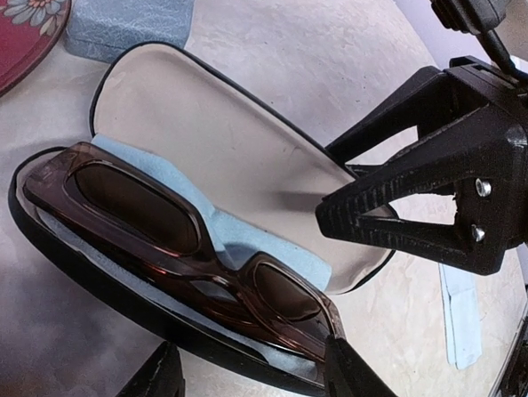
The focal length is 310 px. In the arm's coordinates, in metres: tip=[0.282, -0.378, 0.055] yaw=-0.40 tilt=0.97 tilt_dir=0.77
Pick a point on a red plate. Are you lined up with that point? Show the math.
Red plate: at (14, 22)
Where the gripper would land if lowered vertically: (253, 354)
Error right in the picture ≈ -0.132 m
Error up in the picture ≈ 0.154 m
Picture right, in the arm's axes = (cos(yaw), sin(yaw)) = (cos(-0.40), sin(-0.40)) = (0.921, -0.389)
Picture up, in the arm's axes = (-sin(yaw), cos(yaw)) = (0.389, 0.921)
Move = error right × picture right + error up × picture up = -0.132 × (0.921, -0.389) + 0.154 × (0.389, 0.921) = (-0.062, 0.193) m
Target = tip + move = (0.282, -0.378) + (-0.062, 0.193) = (0.220, -0.185) m
Distance to move = √((-0.062)² + 0.193²) = 0.203 m
Lined up (within 0.02 m)? 0.203 ≥ 0.02, so no
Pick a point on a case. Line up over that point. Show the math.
Case: at (163, 102)
Where the gripper would land if lowered vertically: (253, 354)
Error right in the picture ≈ -0.036 m
Error up in the picture ≈ 0.095 m
Picture right, in the arm's axes = (cos(yaw), sin(yaw)) = (cos(-0.40), sin(-0.40)) = (0.921, -0.389)
Picture up, in the arm's axes = (-sin(yaw), cos(yaw)) = (0.389, 0.921)
Move = error right × picture right + error up × picture up = -0.036 × (0.921, -0.389) + 0.095 × (0.389, 0.921) = (0.004, 0.101) m
Target = tip + move = (0.282, -0.378) + (0.004, 0.101) = (0.286, -0.277) m
Distance to move = √(0.004² + 0.101²) = 0.101 m
Already lined up (within 0.02 m)? 0.101 ≥ 0.02, so no
